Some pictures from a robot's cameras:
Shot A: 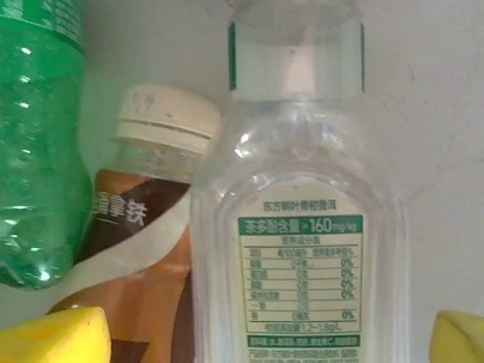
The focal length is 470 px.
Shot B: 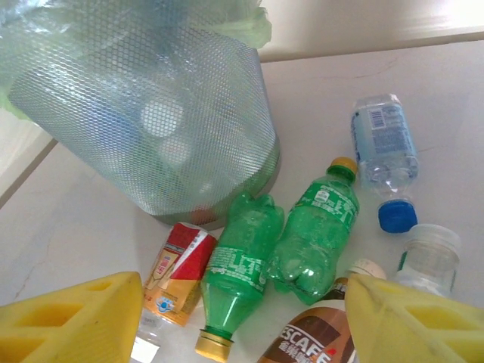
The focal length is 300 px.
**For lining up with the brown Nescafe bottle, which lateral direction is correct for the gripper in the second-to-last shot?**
left

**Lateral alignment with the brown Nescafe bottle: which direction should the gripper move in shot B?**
right

